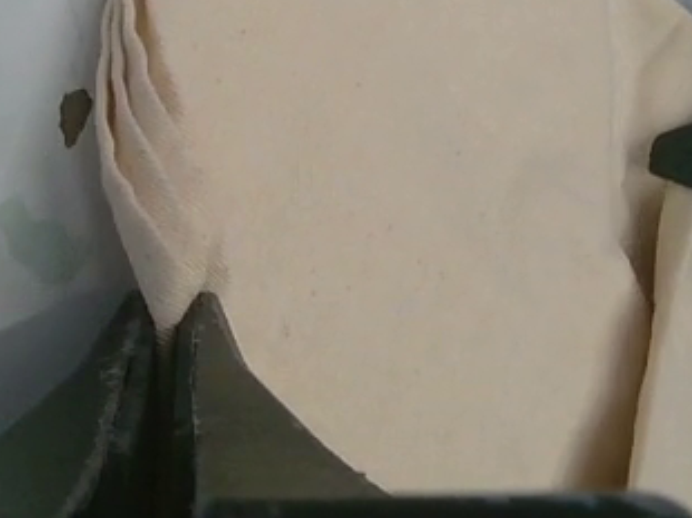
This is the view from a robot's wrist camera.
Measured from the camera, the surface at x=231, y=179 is 16.2 cm away.
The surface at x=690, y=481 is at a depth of 30.2 cm.
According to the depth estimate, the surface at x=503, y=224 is 23.5 cm from the camera.
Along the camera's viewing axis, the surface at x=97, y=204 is 14.5 cm out.
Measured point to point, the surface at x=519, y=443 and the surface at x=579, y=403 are 3.3 cm apart.
